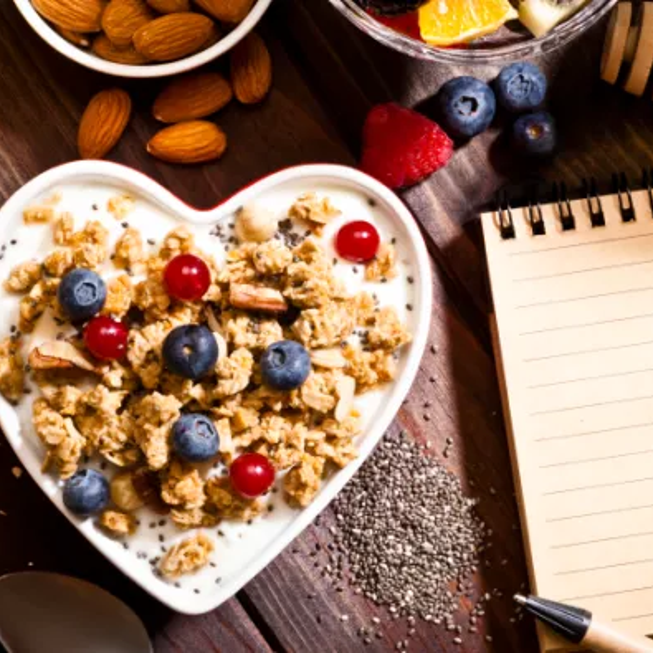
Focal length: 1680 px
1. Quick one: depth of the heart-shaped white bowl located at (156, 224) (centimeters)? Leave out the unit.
50.9
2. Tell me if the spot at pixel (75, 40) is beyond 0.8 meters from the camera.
no
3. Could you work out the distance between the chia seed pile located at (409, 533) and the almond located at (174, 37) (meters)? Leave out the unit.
0.168
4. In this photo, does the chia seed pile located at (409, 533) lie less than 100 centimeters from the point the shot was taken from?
yes
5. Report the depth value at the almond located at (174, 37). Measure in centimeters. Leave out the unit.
50.3
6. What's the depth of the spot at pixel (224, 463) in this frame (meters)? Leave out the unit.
0.504
